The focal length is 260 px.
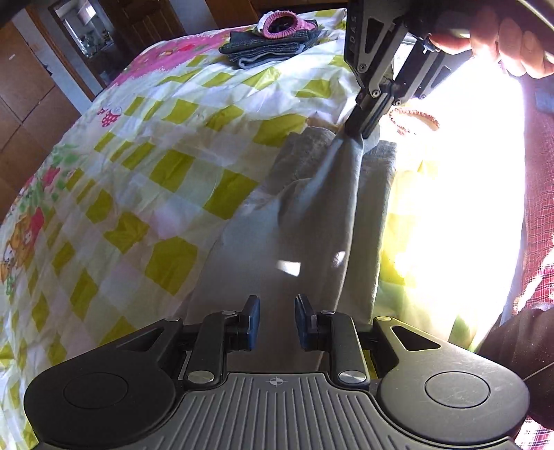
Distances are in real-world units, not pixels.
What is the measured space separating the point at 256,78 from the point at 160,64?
60.6cm

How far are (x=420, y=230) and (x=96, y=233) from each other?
41.9 cm

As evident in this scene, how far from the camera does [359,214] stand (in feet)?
0.604

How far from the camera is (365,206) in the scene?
0.608 feet

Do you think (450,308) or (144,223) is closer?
(450,308)

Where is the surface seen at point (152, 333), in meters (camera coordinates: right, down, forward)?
(-0.045, 0.033, 0.081)

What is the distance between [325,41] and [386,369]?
610mm

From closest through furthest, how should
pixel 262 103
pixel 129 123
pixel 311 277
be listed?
pixel 311 277 → pixel 262 103 → pixel 129 123

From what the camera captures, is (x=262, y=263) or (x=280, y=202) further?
(x=280, y=202)

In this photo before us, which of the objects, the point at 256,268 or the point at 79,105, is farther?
the point at 79,105

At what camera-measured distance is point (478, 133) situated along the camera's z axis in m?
0.229

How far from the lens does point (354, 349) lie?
0.234 feet

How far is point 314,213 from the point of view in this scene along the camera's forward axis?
0.620ft

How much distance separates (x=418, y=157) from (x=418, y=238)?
94 millimetres

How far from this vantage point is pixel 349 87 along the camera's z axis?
0.319 metres

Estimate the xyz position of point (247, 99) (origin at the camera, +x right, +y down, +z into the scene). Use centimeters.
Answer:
(-4.8, -22.1, 36.4)

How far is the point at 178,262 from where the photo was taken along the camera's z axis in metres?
0.259

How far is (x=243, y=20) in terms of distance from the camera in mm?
1107

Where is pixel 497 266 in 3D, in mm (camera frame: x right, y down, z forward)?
(199, 23, 171)

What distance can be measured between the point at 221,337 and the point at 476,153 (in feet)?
1.021

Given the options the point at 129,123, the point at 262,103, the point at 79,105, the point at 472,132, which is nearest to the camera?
the point at 472,132

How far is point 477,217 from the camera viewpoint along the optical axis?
19.3 cm

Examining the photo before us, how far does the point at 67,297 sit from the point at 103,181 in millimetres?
223
